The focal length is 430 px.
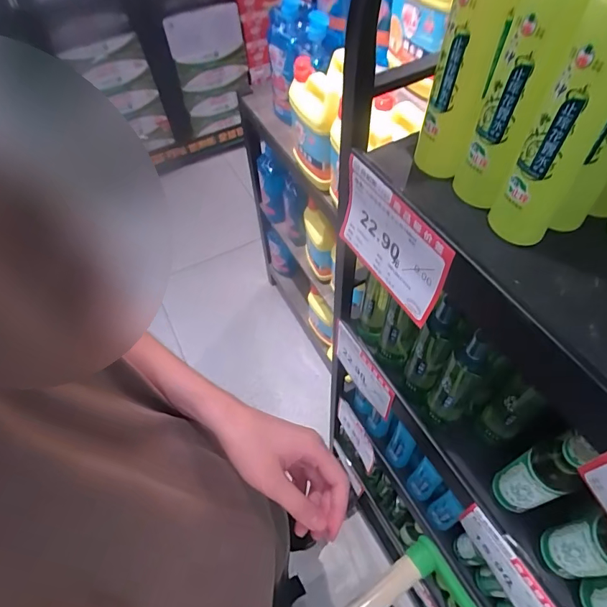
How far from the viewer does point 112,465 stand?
0.265m

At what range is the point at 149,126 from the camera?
1982mm

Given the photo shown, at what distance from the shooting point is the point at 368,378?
2.042ft

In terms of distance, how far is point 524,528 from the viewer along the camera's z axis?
478 mm

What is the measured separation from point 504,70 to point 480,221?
0.397 ft

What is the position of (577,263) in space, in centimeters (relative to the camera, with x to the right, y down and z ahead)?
(22.0, -3.2, 34.1)

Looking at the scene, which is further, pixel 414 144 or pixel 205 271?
pixel 205 271

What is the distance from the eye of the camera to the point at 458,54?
0.326 meters

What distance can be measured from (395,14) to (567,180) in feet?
1.755

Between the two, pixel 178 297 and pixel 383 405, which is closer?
pixel 383 405

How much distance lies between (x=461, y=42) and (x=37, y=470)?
385mm

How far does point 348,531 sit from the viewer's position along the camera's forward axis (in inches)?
49.50

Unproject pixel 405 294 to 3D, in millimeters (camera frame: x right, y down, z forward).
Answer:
(98, -9, 411)

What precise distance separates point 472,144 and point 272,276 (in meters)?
1.345

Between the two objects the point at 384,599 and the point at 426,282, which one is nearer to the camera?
the point at 426,282

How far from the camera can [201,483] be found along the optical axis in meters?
0.351

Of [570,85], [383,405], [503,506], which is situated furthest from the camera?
[383,405]

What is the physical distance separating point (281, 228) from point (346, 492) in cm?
103.4

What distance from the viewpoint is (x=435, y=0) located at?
60.7cm

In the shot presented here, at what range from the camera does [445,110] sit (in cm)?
35.3

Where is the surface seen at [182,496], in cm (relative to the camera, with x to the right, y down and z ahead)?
(-9.1, 14.4, 32.0)

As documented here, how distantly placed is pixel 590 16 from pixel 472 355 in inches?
10.82

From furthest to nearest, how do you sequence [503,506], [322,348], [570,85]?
[322,348]
[503,506]
[570,85]
